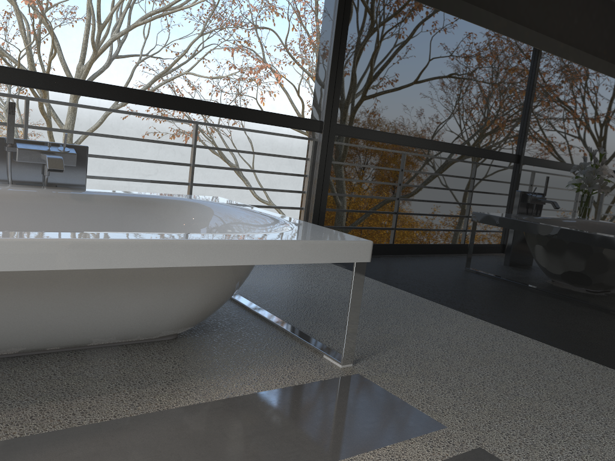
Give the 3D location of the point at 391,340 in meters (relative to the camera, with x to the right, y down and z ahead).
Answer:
(0.39, 0.54, 2.47)

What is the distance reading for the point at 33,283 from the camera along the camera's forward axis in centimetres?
159

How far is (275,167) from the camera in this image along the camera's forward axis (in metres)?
6.00

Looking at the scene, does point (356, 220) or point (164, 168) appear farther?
point (164, 168)

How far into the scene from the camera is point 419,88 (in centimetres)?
343

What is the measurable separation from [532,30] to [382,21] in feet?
3.95

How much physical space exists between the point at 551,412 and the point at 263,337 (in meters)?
1.15

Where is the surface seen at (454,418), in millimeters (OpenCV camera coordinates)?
(487, 638, 1760)

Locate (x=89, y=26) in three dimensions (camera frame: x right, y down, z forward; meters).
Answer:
(-6.22, -5.66, 15.17)

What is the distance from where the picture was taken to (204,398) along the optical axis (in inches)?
66.5

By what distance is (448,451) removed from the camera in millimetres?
1542

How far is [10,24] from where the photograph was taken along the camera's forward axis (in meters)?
4.33

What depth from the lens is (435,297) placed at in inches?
129

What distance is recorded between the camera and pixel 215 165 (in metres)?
5.44

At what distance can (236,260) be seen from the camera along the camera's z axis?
171 cm

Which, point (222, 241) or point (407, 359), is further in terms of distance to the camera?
point (407, 359)

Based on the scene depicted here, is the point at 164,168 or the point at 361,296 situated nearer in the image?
the point at 361,296

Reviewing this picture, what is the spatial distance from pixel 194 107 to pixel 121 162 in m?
1.59

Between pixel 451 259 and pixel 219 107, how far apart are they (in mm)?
1832

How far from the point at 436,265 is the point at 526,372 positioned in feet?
3.60

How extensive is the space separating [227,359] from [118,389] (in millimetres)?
453

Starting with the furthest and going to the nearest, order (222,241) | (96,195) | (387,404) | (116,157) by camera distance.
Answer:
(116,157)
(96,195)
(387,404)
(222,241)

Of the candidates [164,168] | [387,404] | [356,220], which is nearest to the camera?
[387,404]
